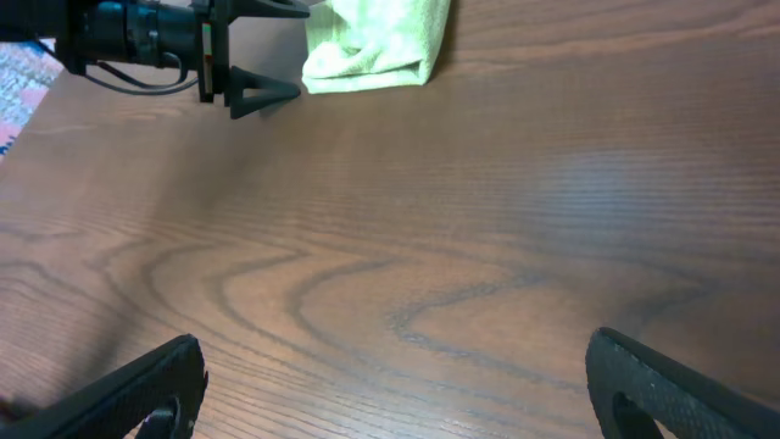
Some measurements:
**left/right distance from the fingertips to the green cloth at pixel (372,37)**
left by 1.6cm

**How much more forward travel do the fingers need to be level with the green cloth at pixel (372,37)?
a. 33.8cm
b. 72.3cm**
a

